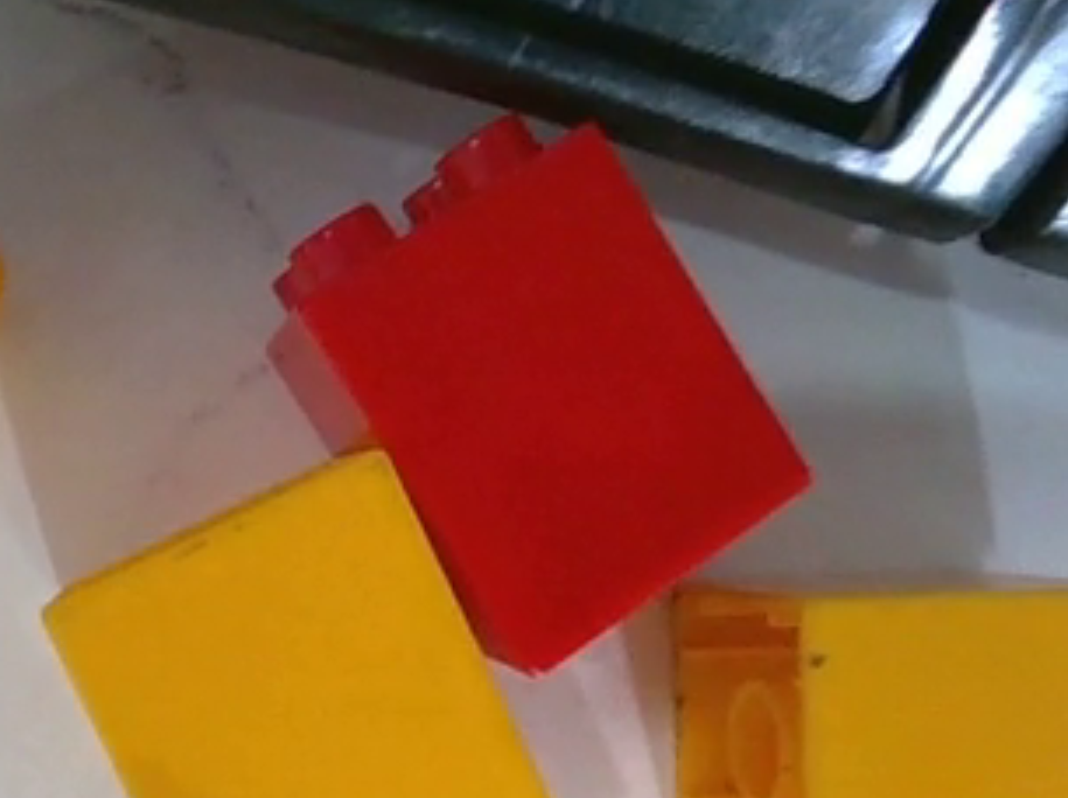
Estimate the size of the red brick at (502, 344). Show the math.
Real span ~ 4.1 cm
Endpoints: (408, 203), (666, 590)
Span in pixels = sqrt((666 - 408)**2 + (590 - 203)**2) = 465 px
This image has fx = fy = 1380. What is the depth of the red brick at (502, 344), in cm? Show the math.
Depth = focal length * real span / span in pixels = 1380 * 4.1 / 465 = 12.2 cm
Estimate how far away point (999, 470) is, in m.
0.16
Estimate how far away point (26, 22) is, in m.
0.14
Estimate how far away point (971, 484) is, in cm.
16.1
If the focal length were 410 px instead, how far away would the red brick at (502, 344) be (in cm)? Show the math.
Depth = focal length * real span / span in pixels = 410 * 4.1 / 465 = 3.6 cm
